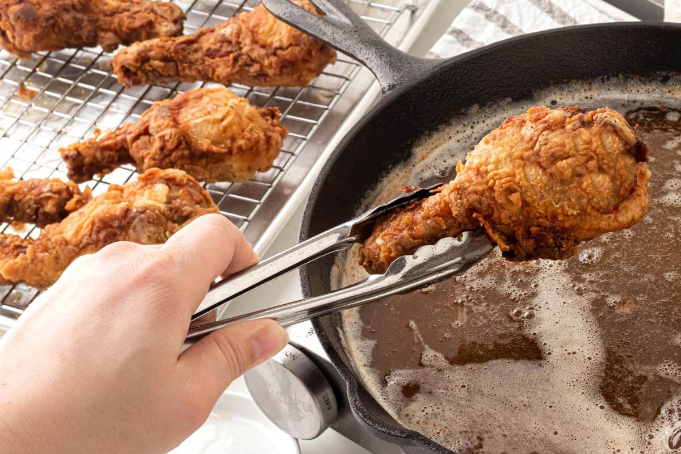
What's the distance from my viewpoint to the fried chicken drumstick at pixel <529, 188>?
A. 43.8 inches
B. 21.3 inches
B
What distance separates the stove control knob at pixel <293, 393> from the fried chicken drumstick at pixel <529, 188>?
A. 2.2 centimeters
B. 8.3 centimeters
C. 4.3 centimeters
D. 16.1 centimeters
D
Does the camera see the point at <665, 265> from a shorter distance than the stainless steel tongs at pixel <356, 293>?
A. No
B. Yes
A
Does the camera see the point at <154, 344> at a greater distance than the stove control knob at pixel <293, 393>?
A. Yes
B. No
B
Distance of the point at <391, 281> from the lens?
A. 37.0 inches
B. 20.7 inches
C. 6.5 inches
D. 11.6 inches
B
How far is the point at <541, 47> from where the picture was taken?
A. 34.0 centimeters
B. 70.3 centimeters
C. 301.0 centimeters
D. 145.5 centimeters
B
